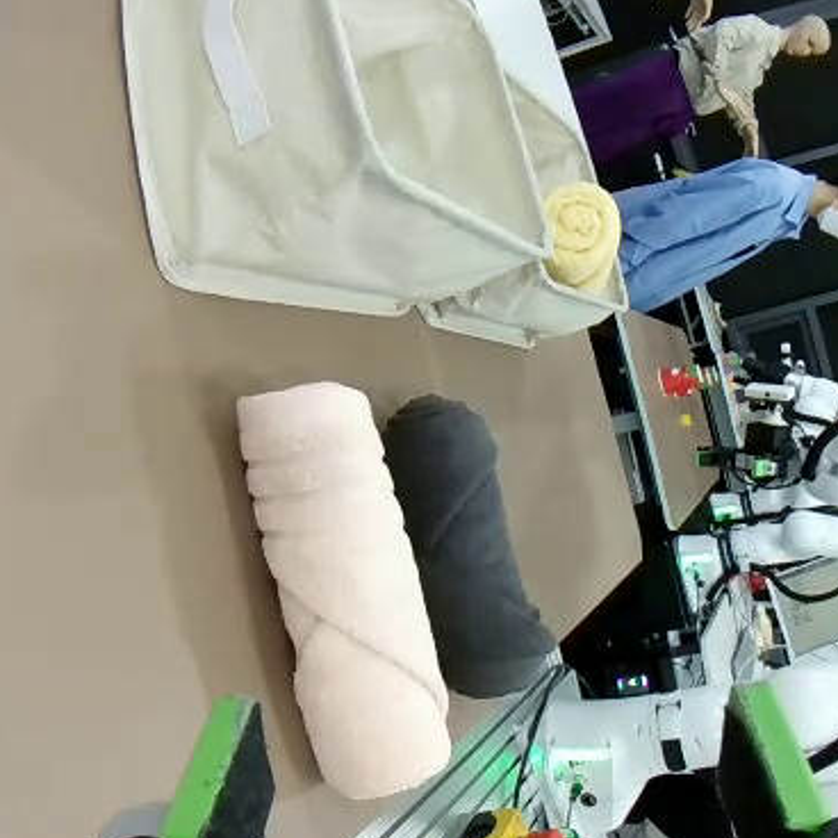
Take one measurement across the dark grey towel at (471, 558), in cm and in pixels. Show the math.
Actual size ≈ 20.5 cm
Opposite edges: (429, 397), (507, 690)
Size in the image = sqrt((507 - 429)^2 + (690 - 397)^2) = 303 px
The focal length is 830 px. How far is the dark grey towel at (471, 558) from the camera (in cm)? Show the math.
Distance = focal length * actual size / size in the image = 830 * 20.5 / 303 = 56.2 cm
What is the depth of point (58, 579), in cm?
30.7
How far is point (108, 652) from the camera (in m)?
0.322
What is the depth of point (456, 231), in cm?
46.0
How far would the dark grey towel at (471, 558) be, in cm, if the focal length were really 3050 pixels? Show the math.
Distance = focal length * actual size / size in the image = 3050 * 20.5 / 303 = 206.4 cm
